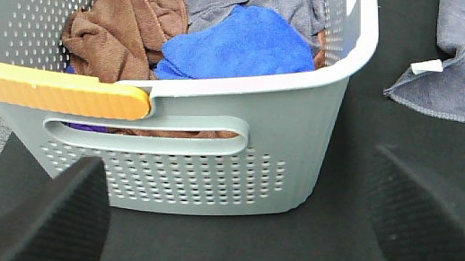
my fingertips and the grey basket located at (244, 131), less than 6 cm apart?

No

